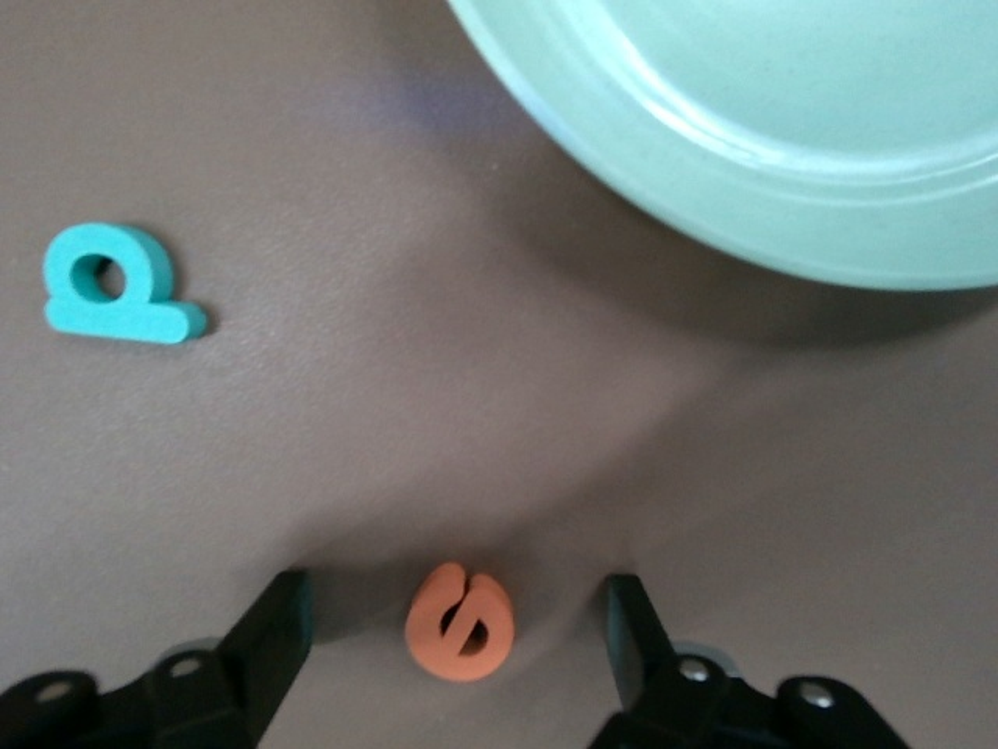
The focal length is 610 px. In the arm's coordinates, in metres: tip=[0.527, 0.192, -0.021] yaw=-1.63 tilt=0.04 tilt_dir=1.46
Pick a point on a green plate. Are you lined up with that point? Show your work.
Green plate: at (816, 136)
Spot straight below the gripper: (463, 596)
Offset right in the image ≈ 0.079 m
Offset up in the image ≈ 0.113 m
Image right, in the arm's axes = (cos(yaw), sin(yaw)) = (cos(-1.63), sin(-1.63)) = (-0.059, -0.998)
Image up, in the arm's axes = (-sin(yaw), cos(yaw)) = (0.998, -0.059)
Move = offset right * image right + offset up * image up = 0.079 * (-0.059, -0.998) + 0.113 * (0.998, -0.059) = (0.108, -0.086) m
New position = tip + move = (0.527, 0.192) + (0.108, -0.086) = (0.635, 0.106) m
Length of the move = sqrt(0.108^2 + (-0.086)^2) = 0.138 m
Lined up (within 0.02 m)? 0.138 >= 0.02, so no
